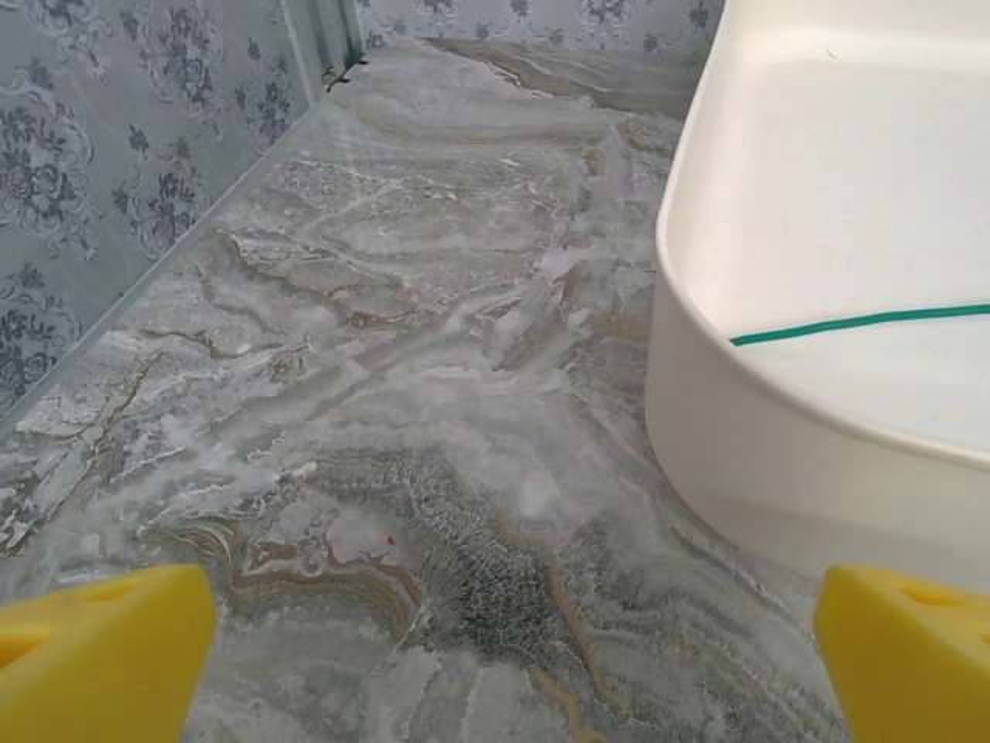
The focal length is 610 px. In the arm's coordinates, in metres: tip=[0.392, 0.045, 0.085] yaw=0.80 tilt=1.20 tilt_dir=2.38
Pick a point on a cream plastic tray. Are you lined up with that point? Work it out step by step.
Cream plastic tray: at (727, 432)
Where the gripper would land, going straight down: (520, 716)
Error right in the image ~ 0.044 m
Error up in the image ~ 0.039 m
Image right, in the arm's axes = (cos(yaw), sin(yaw)) = (cos(0.80), sin(0.80)) = (0.697, 0.717)
Image up, in the arm's axes = (-sin(yaw), cos(yaw)) = (-0.717, 0.697)
Move = error right * image right + error up * image up = 0.044 * (0.697, 0.717) + 0.039 * (-0.717, 0.697) = (0.003, 0.059) m
New position = tip + move = (0.392, 0.045) + (0.003, 0.059) = (0.395, 0.104) m
Length of the move = sqrt(0.003**2 + 0.059**2) = 0.059 m
Lined up (within 0.02 m)? 0.059 >= 0.02, so no
